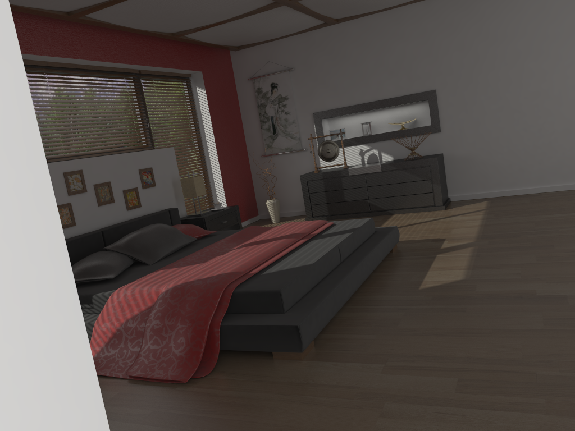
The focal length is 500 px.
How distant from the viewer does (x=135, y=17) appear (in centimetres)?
439

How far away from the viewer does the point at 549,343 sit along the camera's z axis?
2.18 m

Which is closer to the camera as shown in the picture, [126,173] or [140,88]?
[126,173]

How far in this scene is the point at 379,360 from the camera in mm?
2290

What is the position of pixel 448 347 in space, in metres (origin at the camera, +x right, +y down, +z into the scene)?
(0.74, 0.61, 2.31)

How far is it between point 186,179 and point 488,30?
377cm

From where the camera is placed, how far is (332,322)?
2.84 meters

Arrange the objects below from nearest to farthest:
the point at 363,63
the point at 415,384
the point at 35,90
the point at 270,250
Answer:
1. the point at 415,384
2. the point at 270,250
3. the point at 35,90
4. the point at 363,63

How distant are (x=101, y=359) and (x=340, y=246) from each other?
5.41 feet

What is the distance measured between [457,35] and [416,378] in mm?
4826

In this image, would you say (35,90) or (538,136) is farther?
(538,136)

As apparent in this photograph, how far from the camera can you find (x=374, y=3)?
17.2 ft

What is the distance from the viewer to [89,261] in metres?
3.53

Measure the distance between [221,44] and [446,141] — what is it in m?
3.01

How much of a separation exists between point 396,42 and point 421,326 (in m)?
4.43

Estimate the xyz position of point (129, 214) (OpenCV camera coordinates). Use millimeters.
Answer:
(-1534, -14, 4832)

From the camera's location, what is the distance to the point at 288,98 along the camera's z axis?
6761 millimetres

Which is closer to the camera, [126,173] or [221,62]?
[126,173]

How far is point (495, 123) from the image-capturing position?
19.0ft

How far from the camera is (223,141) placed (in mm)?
6645

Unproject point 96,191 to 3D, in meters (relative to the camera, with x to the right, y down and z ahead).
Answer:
(-1.71, -0.21, 4.48)

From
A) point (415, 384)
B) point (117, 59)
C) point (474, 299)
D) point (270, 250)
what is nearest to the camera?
point (415, 384)

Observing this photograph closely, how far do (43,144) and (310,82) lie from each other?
138 inches
